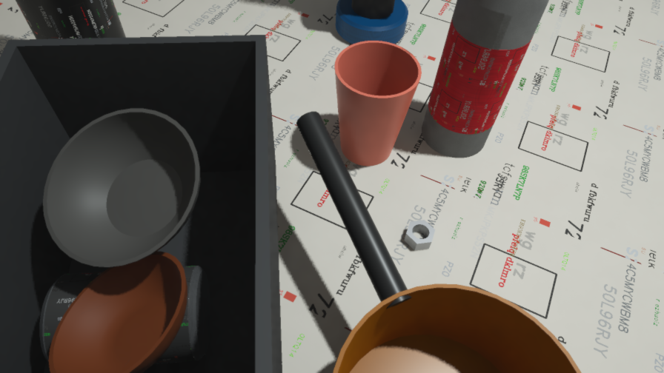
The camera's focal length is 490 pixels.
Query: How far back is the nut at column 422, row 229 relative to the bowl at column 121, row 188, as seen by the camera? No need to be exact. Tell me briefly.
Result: 10 cm, approximately.
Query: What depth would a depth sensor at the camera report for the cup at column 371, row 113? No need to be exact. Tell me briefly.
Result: The cup at column 371, row 113 sits about 46 cm away.
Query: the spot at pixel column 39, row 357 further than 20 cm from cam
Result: yes
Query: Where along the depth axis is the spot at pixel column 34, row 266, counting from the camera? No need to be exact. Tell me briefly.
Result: Depth: 39 cm.
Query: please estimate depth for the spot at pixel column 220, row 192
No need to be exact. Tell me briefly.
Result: 51 cm from the camera.
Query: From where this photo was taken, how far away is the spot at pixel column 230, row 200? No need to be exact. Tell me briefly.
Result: Approximately 50 cm.
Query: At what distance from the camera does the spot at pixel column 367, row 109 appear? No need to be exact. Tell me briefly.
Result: Roughly 46 cm.
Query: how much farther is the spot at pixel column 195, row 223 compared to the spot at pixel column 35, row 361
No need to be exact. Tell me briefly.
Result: Roughly 10 cm farther from the camera.
